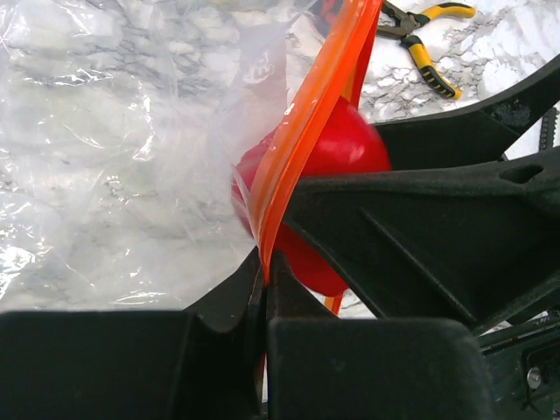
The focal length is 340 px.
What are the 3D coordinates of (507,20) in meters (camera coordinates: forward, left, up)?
(0.447, -0.298, 0.256)

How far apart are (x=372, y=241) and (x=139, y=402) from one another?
0.324ft

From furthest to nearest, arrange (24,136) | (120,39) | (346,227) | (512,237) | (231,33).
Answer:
(231,33)
(120,39)
(24,136)
(346,227)
(512,237)

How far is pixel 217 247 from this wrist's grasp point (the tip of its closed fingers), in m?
0.173

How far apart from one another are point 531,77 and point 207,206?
244 mm

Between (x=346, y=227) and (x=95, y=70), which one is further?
(x=95, y=70)

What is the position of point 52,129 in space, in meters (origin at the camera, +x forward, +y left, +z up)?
(0.264, 0.179, 0.066)

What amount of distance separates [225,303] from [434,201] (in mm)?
68

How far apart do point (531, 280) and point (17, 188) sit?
316 millimetres

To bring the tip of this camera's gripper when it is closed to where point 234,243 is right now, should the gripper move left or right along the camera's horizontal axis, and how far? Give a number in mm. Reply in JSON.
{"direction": "left", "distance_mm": 38}

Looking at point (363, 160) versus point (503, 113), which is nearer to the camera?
point (363, 160)

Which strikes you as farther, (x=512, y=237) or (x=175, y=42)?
(x=175, y=42)

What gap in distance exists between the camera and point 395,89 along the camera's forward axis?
1.255 feet

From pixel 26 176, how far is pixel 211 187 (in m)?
0.141

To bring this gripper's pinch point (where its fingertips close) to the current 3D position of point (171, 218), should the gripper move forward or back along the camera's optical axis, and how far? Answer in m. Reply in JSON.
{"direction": "forward", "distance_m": 0.149}

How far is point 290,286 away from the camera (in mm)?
98

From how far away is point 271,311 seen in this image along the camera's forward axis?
0.080 metres

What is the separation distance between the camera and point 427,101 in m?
0.400

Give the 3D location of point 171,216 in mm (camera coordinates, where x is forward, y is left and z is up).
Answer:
(298, 96, -2)

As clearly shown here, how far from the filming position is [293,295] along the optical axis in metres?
0.091

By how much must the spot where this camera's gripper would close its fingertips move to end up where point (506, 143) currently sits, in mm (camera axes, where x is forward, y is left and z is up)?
(17, -116, 53)

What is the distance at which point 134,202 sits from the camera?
0.287m

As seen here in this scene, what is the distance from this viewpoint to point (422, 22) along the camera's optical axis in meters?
0.381

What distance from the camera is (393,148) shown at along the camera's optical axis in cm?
18.3

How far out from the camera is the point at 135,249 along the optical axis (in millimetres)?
288

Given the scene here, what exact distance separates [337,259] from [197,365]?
8.8cm

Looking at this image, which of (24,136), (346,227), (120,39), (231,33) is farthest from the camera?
(231,33)
